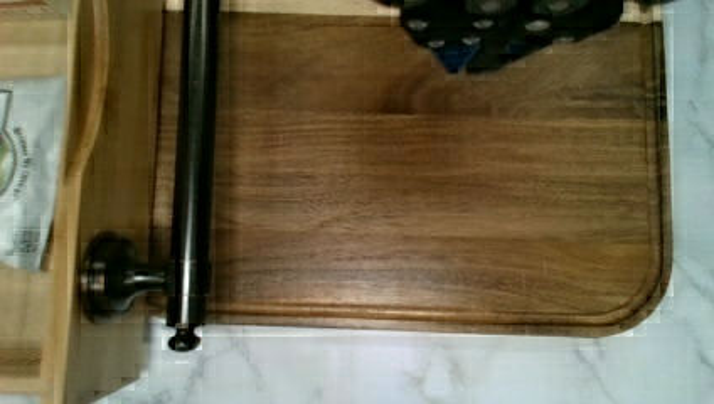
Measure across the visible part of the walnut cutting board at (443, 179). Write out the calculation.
True size ≈ 17.9 cm
Endpoints: (439, 331), (446, 77)
Size in the image = √((446 − 439)² + (331 − 77)²) = 254 px
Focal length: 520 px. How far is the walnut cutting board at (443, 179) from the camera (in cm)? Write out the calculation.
Distance from the camera = focal length × true size ÷ size in the image = 520 × 17.9 ÷ 254 = 36.6 cm
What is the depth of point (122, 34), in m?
0.312
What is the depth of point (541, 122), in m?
0.368
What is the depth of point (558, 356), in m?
0.359
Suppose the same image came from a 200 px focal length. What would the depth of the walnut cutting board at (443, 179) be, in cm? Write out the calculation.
Distance from the camera = focal length × true size ÷ size in the image = 200 × 17.9 ÷ 254 = 14.1 cm
